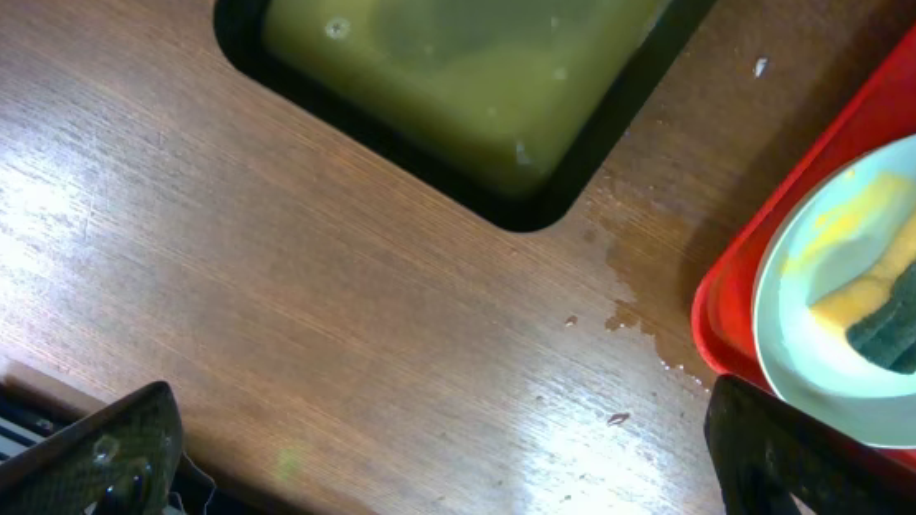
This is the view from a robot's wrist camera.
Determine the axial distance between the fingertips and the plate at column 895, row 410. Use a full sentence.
In the pointing direction, the distance still to close between the jaws and the plate at column 895, row 410 is 16.5 cm.
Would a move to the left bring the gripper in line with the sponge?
No.
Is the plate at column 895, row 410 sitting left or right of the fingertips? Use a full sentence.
Measured against the claw, the plate at column 895, row 410 lies right.
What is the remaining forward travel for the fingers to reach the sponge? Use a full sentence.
Looking down the gripper's axis, the fingertips are behind the sponge by 16.8 cm.
